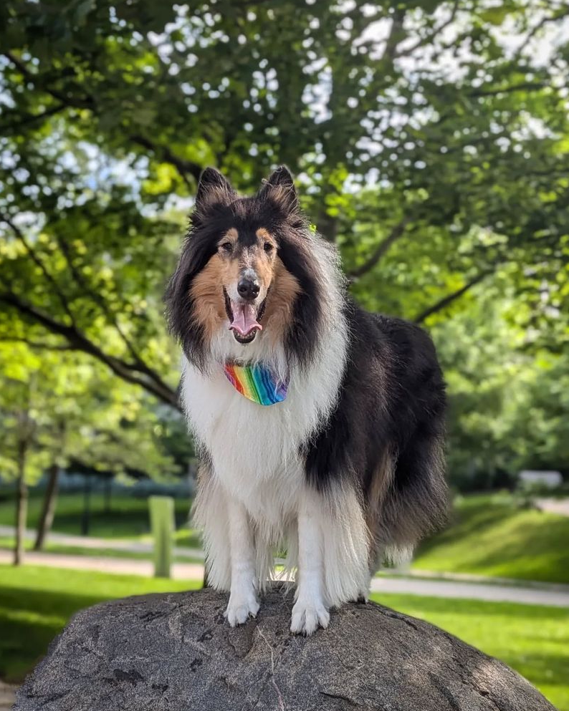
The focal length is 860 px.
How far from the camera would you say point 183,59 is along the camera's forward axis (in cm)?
770

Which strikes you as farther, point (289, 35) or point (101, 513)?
point (101, 513)

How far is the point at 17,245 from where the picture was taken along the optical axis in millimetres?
14950

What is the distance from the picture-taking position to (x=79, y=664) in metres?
4.95

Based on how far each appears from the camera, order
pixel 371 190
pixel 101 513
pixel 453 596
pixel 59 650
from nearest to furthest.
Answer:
pixel 59 650 < pixel 371 190 < pixel 453 596 < pixel 101 513

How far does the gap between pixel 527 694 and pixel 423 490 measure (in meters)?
1.28

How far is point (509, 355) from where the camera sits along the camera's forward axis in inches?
932

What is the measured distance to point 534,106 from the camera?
9879mm

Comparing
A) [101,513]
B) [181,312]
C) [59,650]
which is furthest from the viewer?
[101,513]

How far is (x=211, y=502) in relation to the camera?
4.84 m

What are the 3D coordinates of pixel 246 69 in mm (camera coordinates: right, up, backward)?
(-344, 2624, -7895)

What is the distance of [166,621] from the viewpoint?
198 inches

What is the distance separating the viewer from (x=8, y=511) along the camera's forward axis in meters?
41.1

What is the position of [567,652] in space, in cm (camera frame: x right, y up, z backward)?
(396, -415, -1204)

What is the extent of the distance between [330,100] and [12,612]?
8.93 m

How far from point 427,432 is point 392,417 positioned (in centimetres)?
41

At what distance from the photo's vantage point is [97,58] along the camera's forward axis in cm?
857

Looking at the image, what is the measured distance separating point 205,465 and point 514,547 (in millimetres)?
19854

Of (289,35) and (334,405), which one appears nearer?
(334,405)

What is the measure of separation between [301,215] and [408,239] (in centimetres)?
678

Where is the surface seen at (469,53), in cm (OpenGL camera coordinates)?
(208, 339, -967)

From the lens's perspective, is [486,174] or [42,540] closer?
[486,174]

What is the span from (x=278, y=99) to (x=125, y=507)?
3450cm
